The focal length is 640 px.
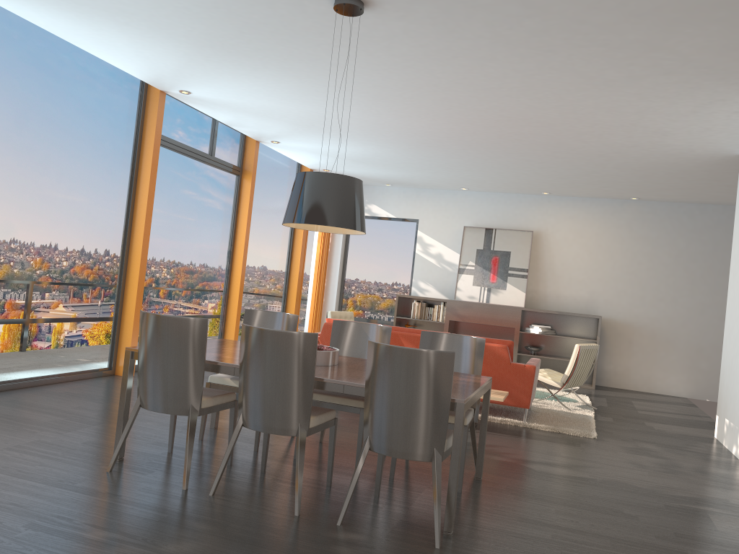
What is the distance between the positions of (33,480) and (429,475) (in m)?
2.45

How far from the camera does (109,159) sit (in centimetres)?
663

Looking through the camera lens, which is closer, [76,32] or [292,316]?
[292,316]

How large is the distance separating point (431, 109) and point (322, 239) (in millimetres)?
5678

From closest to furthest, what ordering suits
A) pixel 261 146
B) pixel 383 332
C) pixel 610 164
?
1. pixel 383 332
2. pixel 610 164
3. pixel 261 146

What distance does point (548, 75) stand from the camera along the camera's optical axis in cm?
530

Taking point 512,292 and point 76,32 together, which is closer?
point 76,32

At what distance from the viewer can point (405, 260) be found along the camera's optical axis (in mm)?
11933

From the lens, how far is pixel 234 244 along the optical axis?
912 cm

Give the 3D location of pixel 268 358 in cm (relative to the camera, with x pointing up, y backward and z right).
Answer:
(-48, -349, -55)

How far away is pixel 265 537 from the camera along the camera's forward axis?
307 cm

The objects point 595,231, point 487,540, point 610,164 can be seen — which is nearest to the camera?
point 487,540

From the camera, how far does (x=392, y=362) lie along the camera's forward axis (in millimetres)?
3266

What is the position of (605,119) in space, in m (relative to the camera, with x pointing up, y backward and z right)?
(1.51, -6.35, 2.34)

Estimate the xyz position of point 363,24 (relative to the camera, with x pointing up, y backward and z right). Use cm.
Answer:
(180, -467, -4)

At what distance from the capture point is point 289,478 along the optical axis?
4015 millimetres

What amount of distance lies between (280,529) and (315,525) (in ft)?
0.65

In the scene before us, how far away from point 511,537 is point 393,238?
8856 millimetres

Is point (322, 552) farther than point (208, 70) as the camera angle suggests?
No

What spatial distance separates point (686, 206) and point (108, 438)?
9467 millimetres

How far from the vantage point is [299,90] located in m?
6.47

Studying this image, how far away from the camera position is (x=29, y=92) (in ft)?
18.5

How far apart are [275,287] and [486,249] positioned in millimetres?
3709
